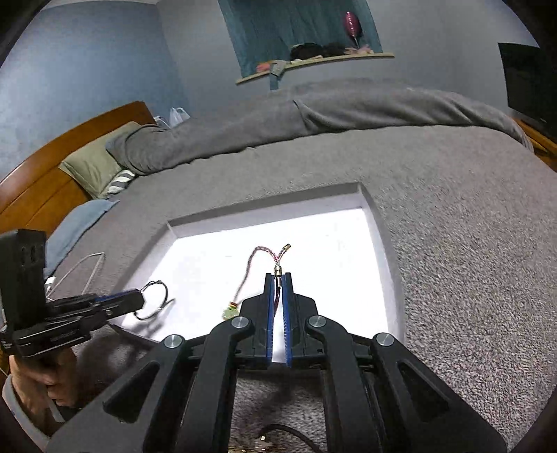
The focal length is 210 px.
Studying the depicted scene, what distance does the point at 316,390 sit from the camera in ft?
0.356

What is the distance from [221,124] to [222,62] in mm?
1713

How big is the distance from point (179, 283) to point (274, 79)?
7.172 ft

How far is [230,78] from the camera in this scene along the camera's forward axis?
6.065 feet

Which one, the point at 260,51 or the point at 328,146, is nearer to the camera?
the point at 328,146

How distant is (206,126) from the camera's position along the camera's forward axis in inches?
32.09

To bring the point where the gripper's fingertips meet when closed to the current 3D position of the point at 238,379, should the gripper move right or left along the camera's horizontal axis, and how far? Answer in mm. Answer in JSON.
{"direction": "left", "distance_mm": 29}

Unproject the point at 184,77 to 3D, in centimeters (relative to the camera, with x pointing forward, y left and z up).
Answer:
(184.2, 105.1, 172.8)

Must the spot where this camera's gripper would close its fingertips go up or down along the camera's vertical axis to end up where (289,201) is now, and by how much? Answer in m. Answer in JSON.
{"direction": "up", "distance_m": 0.069}

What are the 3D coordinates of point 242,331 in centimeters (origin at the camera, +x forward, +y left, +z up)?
(7.5, 1.3, -4.0)

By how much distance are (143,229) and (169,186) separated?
243 millimetres

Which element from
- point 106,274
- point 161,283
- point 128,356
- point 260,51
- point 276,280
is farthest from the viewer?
point 260,51

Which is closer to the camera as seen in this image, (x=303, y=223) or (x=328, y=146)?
(x=303, y=223)

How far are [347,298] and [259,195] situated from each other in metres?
0.252

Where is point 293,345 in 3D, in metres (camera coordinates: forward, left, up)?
(0.070, -0.006, -0.043)

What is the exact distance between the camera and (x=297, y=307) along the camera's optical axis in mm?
93

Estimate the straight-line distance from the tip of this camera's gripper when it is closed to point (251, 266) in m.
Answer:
0.102

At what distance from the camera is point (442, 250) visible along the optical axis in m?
0.158

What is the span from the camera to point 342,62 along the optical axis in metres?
1.550

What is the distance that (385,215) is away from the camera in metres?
0.227

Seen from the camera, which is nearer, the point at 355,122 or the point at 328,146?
the point at 328,146

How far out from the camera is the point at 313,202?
10.07 inches

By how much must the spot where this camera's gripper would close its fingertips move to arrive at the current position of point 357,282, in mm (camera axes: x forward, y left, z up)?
(39, -67, -9)

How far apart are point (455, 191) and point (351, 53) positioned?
2348 mm

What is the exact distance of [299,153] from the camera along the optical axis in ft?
1.586

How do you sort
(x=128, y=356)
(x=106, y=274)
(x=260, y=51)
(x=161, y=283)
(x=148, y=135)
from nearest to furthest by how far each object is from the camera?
(x=128, y=356) < (x=161, y=283) < (x=106, y=274) < (x=148, y=135) < (x=260, y=51)

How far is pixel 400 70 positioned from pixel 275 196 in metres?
2.247
